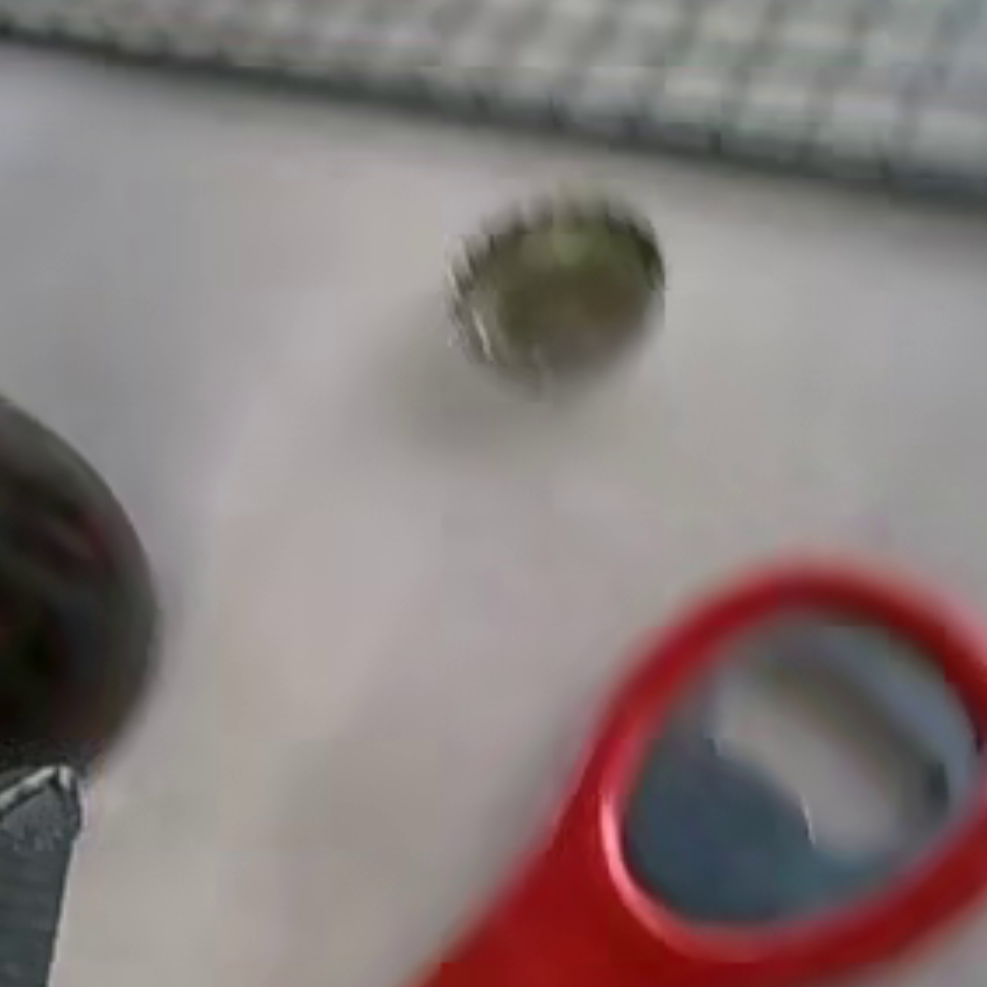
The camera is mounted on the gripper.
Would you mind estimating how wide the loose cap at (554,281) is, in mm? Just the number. 29
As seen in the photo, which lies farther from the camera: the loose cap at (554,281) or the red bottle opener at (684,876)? loose cap
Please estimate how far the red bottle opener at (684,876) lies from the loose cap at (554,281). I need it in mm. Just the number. 86
